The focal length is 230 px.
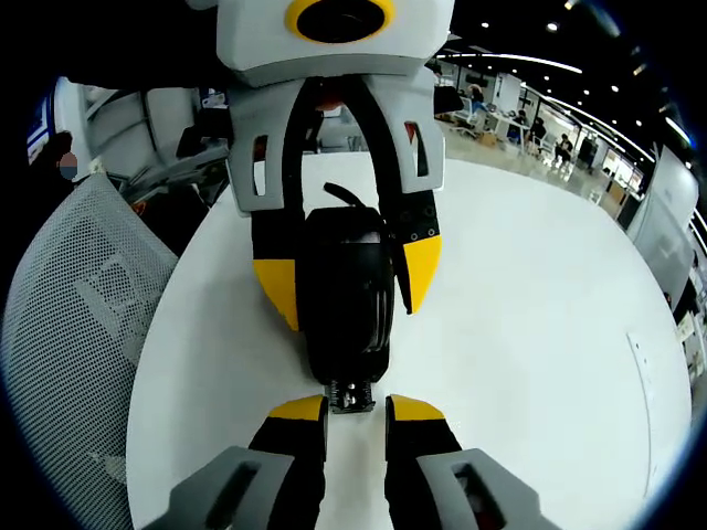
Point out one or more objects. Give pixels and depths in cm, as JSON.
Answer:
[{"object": "end hook", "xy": [350, 392], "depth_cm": 12.6}]

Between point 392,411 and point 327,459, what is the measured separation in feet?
0.221

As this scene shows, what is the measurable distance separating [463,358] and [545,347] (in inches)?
3.62

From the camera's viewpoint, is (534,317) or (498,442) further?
(534,317)

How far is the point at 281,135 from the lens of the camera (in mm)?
79

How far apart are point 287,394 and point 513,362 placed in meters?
0.172

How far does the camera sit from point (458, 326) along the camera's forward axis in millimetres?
172

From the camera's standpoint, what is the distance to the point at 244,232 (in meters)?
0.251

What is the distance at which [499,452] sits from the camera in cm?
10.6

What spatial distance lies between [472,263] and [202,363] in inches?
10.24

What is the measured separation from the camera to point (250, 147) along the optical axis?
7.9 cm

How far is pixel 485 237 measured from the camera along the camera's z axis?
243 mm

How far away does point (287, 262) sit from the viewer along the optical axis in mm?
104

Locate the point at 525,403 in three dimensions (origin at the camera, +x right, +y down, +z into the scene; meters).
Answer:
(0.130, 0.095, 0.127)

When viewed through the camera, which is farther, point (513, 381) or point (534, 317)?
point (534, 317)

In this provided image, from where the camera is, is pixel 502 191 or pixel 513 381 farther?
pixel 502 191

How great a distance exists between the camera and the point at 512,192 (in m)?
0.339

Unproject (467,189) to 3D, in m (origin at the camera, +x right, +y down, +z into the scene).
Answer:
(0.175, -0.144, 0.319)
